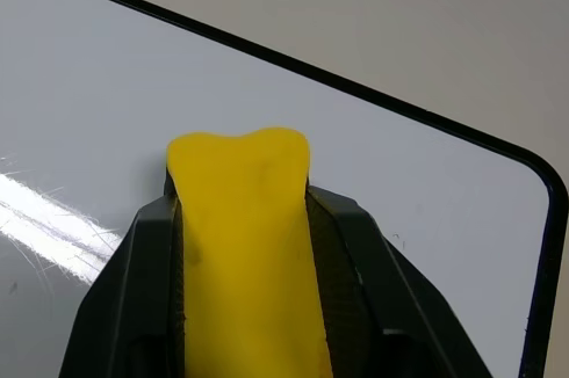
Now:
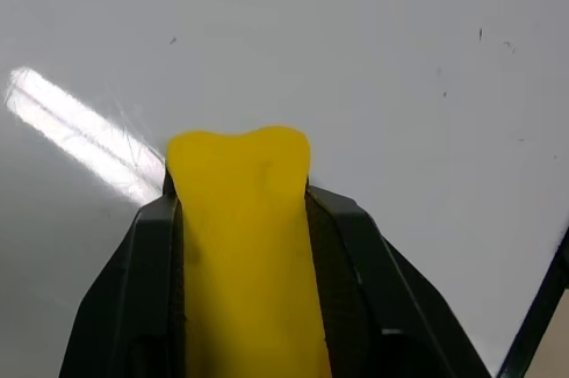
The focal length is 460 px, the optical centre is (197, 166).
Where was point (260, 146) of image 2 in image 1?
moved
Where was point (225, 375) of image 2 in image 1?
moved
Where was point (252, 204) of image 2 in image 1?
moved
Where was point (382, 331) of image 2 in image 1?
on the gripper
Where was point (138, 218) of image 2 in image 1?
on the gripper
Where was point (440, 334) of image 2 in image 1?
on the gripper
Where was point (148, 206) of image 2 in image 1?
on the gripper
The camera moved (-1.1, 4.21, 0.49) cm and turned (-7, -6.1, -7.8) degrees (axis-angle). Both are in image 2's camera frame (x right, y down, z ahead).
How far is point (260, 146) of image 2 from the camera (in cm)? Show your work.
Match in image 1: it moved, so can't triangulate
Depth ≈ 10.5 cm
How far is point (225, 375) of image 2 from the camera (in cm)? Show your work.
Match in image 1: it moved, so can't triangulate
Depth ≈ 8.2 cm
